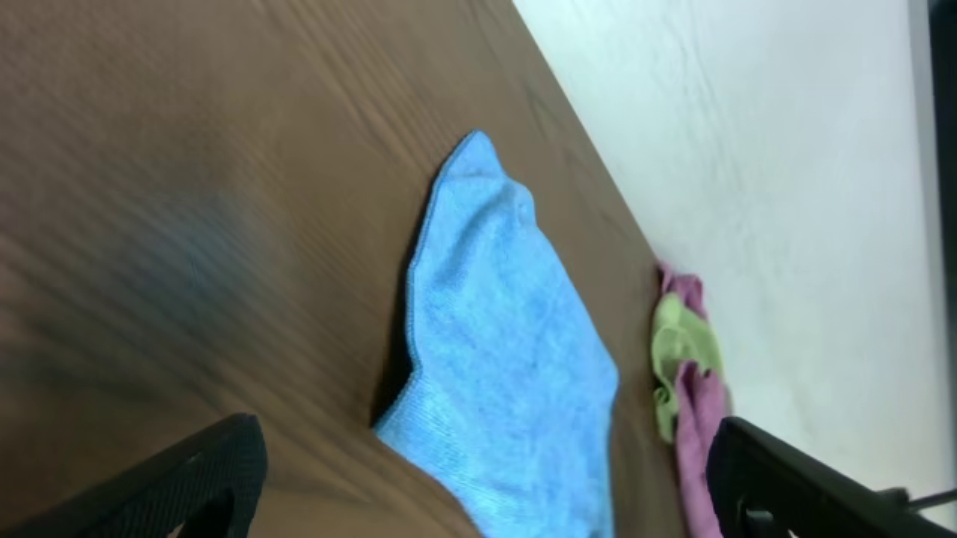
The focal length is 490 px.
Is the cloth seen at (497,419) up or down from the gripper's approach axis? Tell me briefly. It's down in the gripper's frame.
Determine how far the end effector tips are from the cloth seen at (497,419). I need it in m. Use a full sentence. The gap from the gripper tips to the cloth seen at (497,419) is around 0.236 m.
